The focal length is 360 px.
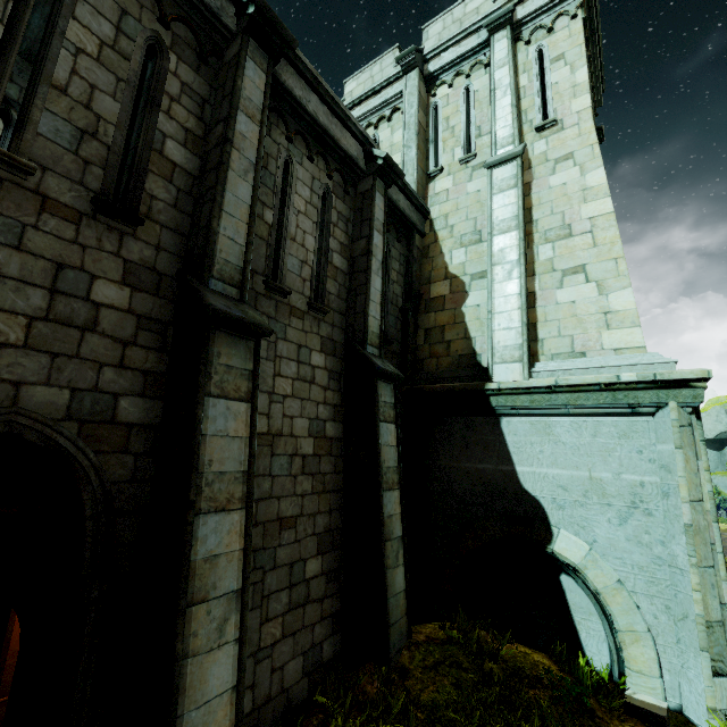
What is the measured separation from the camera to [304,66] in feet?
20.8

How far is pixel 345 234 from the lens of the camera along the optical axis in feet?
24.4

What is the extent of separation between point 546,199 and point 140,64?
7.89 metres

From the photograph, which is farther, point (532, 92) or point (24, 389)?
point (532, 92)

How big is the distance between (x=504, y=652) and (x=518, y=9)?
14.5 metres

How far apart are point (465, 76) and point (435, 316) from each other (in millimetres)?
7284

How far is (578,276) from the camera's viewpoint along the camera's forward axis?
7.41m

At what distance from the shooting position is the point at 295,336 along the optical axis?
6.00 m

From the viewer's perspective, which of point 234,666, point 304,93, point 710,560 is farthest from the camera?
point 304,93

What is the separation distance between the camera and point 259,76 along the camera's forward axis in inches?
208

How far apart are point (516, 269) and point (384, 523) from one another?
5714 millimetres

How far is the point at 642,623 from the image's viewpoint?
5.54 m

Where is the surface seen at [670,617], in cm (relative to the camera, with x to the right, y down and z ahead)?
(457, 377, 540)

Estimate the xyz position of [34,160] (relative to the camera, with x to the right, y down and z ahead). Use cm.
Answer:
(-314, -194, 347)

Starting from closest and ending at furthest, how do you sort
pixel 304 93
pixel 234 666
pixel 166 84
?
pixel 234 666, pixel 166 84, pixel 304 93

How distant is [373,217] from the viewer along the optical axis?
7.42m

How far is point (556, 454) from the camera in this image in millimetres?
6707

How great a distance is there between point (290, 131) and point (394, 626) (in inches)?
325

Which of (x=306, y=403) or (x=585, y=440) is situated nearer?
(x=306, y=403)

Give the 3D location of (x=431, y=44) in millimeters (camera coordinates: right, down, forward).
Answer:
(2102, -9909, 11305)

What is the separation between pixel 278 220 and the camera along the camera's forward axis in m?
6.20

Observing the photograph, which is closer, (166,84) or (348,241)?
(166,84)

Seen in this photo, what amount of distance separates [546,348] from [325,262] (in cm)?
474
